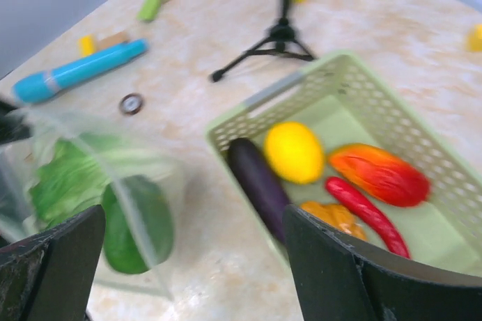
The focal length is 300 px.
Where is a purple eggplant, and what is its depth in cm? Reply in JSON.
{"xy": [257, 179], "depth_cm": 36.6}
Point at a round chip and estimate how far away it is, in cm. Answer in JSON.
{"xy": [132, 102], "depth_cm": 49.3}
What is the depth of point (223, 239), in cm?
39.6
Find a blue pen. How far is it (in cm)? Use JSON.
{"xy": [40, 86], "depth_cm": 49.7}
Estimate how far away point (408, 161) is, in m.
0.36
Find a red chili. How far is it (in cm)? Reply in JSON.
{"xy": [343, 191], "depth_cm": 36.0}
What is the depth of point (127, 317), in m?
0.39
